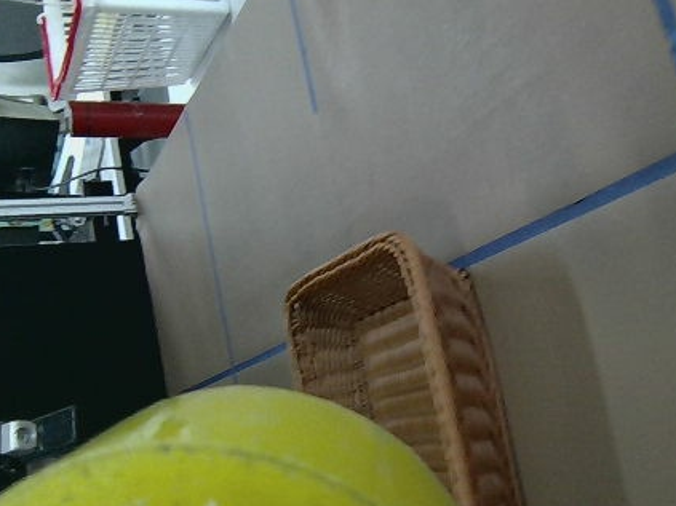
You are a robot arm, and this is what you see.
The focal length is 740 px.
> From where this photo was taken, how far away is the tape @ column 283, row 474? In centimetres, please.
10.6 cm
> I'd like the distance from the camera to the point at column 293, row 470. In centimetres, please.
10.6 cm
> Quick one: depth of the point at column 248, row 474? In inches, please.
4.1 in
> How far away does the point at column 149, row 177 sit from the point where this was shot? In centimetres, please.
138.7 cm
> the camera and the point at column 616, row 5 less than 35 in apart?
Yes
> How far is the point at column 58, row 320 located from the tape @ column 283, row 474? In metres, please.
1.382 m
